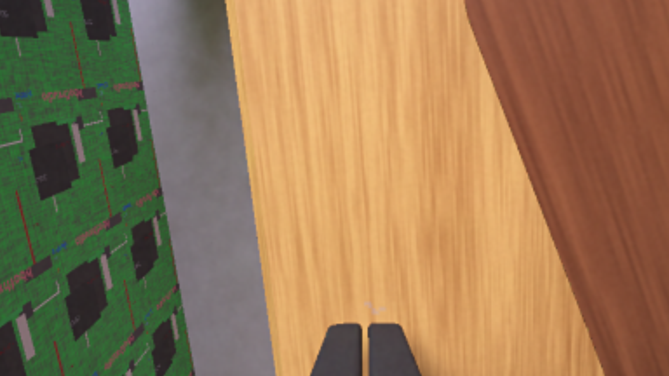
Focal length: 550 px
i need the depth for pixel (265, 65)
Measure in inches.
3.8

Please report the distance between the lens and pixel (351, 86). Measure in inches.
3.8

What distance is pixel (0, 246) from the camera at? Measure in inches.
19.5

